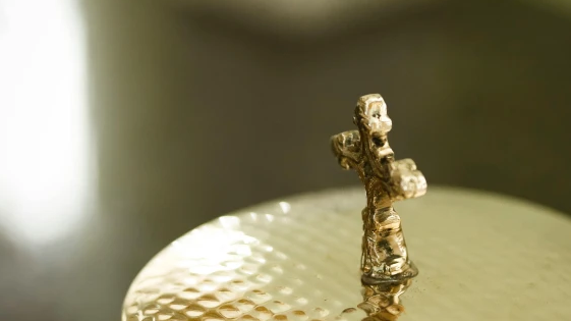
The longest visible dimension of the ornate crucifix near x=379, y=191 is 1.5 in.
